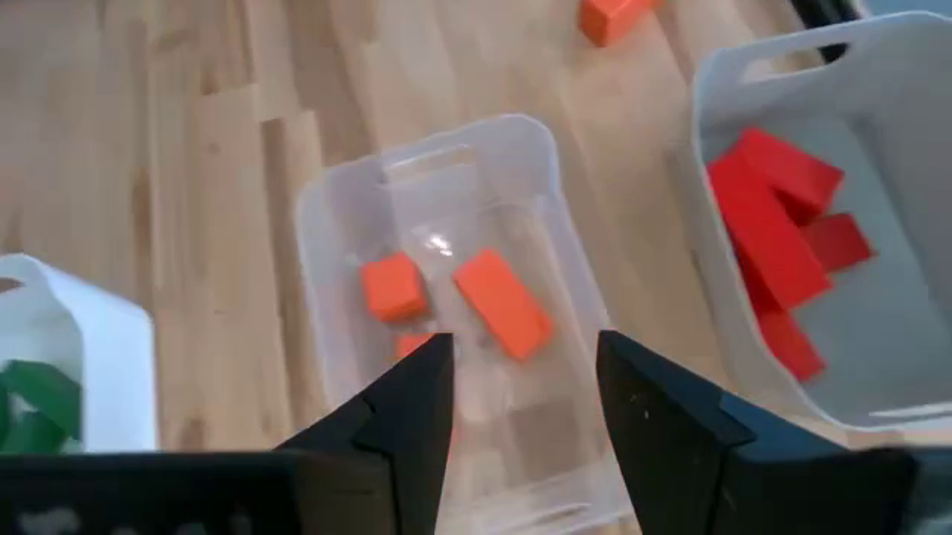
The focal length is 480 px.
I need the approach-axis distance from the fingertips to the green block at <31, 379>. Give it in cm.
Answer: About 15.6 centimetres.
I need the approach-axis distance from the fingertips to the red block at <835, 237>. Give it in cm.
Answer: About 18.0 centimetres.
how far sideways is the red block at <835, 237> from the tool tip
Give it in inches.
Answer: Maybe 7.8 inches to the right.
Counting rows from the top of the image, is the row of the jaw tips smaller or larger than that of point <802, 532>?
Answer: The row number is smaller for the jaw tips.
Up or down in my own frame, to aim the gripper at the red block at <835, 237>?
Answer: It's down.
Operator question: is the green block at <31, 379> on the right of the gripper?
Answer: no
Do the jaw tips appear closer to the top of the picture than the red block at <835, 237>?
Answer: No.
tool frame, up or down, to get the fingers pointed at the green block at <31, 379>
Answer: The gripper should go down.
